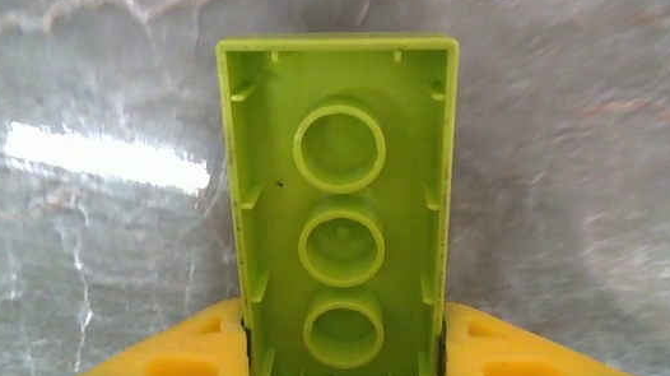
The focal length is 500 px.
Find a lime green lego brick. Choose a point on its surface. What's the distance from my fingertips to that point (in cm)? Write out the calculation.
Where the fingertips would meet: at (356, 331), depth ≈ 9.3 cm
Lime green lego brick: at (339, 224), depth ≈ 8.0 cm
Forward = object depth − fingertip depth = 8.0 − 9.3 = -1.3 cm
Right of the fingertips ≈ -0.3 cm
Down from the fingertips ≈ -2.2 cm
Total distance = √(forward² + right² + down²) = √((-1.3)² + (-0.3)² + (-2.2)²) = 2.6 cm
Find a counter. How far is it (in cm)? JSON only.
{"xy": [604, 33], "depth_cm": 8.8}
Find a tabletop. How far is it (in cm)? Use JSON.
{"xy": [107, 158], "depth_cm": 9.1}
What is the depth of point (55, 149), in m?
0.090
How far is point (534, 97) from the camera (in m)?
0.090
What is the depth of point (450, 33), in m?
0.087
